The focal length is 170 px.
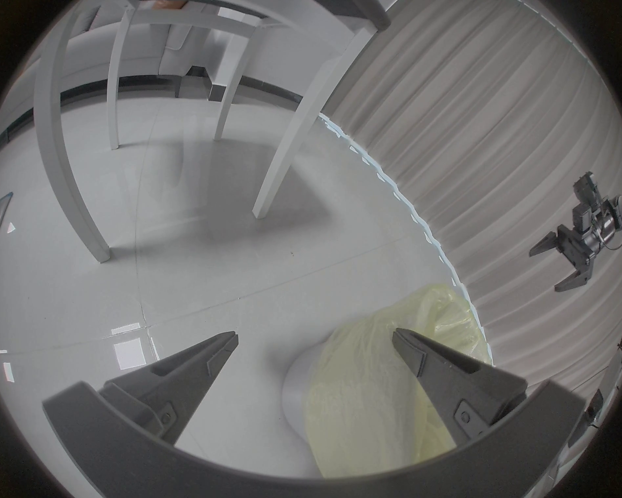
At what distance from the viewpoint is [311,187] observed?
59.6 cm

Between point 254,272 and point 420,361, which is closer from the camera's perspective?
point 420,361

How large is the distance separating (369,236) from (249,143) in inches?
22.84

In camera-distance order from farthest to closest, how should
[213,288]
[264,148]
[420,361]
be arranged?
1. [264,148]
2. [213,288]
3. [420,361]

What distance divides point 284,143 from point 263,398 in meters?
0.420

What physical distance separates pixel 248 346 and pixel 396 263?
580 mm

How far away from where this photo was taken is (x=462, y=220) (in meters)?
0.921

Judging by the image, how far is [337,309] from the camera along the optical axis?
1.214ft

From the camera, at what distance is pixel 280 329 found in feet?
0.932

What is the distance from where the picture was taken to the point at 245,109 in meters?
0.764

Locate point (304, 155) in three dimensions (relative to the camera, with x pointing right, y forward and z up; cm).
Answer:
(-2.8, 73.4, 43.6)

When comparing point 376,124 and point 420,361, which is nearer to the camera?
point 420,361

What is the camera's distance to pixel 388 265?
0.582m

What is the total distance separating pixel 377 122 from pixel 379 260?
4.450 ft

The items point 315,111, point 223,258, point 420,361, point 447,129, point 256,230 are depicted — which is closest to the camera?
point 420,361

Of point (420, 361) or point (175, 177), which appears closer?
point (420, 361)

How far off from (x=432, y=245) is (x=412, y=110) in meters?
1.074

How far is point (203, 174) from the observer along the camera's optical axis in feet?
1.243

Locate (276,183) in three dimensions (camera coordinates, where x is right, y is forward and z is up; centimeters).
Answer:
(-7.0, 32.2, 13.1)

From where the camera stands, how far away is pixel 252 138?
598 mm

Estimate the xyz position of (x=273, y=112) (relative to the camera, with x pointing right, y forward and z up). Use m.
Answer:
(-0.252, 0.937, 0.921)

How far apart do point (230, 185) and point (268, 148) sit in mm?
313

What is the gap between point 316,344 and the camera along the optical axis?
302 millimetres
